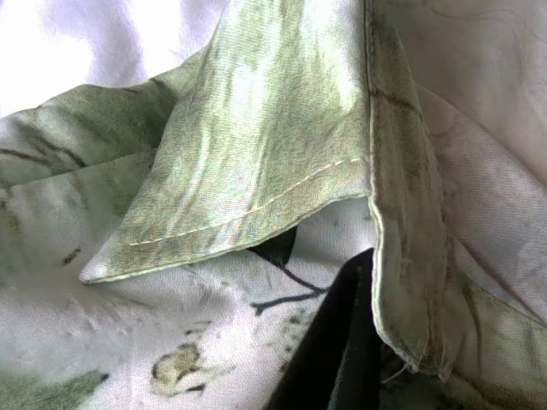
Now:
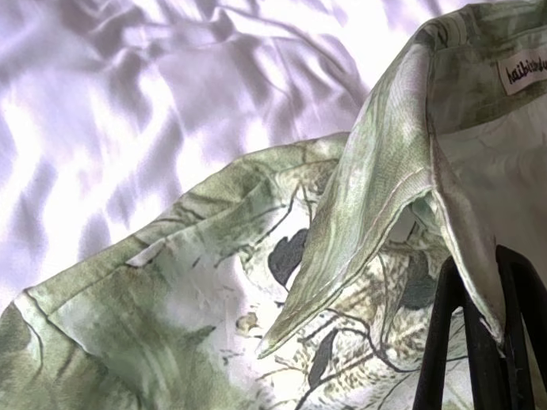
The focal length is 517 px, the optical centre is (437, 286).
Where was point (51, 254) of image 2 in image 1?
out of view
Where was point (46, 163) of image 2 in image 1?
out of view
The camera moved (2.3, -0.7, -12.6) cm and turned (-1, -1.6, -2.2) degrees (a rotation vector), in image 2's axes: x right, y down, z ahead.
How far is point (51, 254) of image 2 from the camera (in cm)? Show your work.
Match in image 1: out of view, so can't triangulate
Depth by eye: about 23.0 cm
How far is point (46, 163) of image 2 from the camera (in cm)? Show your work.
Match in image 1: out of view, so can't triangulate
Depth by eye: about 24.2 cm
